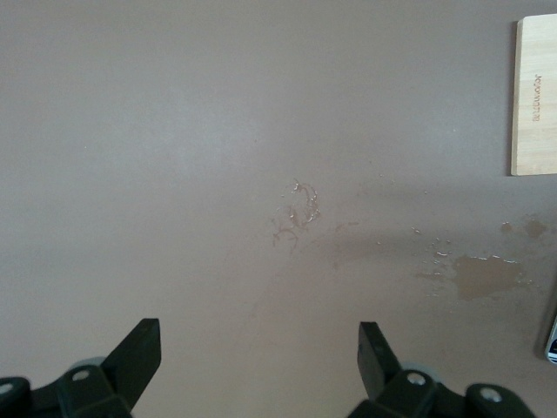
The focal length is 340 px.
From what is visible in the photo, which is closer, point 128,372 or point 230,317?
point 128,372

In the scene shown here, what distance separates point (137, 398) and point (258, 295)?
49.1 centimetres

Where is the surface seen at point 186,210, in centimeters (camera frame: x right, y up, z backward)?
(-16.7, 0.4, -59.7)

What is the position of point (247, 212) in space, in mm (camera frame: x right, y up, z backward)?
(-59, 0, -591)

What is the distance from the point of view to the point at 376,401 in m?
0.090

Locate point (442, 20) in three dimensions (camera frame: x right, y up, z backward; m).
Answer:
(0.254, 0.303, -0.527)

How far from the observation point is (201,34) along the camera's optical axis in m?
0.551

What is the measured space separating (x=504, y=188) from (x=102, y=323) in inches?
30.01

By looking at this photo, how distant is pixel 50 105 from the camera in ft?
1.915

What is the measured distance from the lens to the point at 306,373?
0.629m

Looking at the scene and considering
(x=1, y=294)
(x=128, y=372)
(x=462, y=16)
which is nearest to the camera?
(x=128, y=372)

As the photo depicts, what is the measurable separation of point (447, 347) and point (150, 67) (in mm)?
716

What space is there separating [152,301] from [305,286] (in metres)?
0.287

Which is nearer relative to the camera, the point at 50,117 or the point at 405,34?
the point at 405,34

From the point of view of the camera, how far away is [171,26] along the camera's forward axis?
0.552 meters

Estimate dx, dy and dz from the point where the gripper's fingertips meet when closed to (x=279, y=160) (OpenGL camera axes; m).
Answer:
(0.008, 0.151, -0.410)

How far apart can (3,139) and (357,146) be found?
0.626 m

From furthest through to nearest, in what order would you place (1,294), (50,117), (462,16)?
(1,294)
(50,117)
(462,16)

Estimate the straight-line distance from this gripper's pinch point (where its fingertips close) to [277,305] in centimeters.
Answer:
46.1

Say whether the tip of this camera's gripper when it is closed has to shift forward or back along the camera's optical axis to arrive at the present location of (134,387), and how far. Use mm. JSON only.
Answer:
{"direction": "back", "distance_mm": 37}

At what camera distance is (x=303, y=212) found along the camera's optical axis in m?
0.585

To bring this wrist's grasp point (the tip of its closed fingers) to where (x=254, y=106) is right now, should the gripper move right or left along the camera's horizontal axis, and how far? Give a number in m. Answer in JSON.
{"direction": "left", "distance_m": 0.034}

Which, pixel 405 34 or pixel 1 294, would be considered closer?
pixel 405 34

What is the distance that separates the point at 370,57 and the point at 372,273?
36.3 cm

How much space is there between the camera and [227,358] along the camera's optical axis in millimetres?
635

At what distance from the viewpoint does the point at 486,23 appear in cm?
52.4

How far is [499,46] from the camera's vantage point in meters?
0.527
